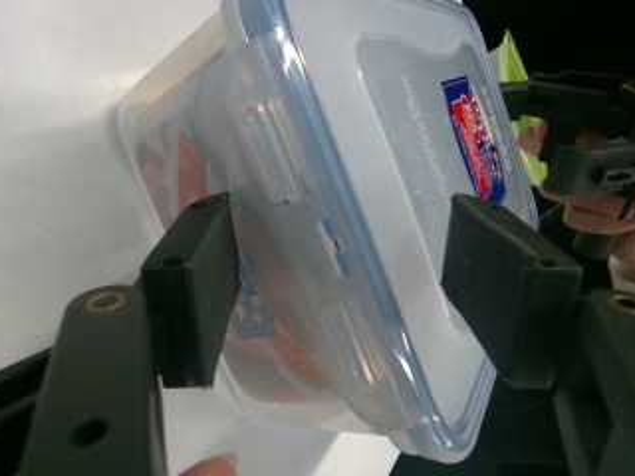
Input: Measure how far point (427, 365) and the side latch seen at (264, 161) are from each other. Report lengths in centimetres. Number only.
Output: 5.8
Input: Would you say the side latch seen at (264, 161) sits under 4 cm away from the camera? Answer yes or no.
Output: no
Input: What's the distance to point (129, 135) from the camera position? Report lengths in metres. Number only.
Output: 0.121
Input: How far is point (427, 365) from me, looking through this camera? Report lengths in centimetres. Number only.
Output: 9.7
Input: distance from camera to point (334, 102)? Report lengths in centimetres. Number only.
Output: 9.0
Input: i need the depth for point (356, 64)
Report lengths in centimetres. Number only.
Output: 10.1
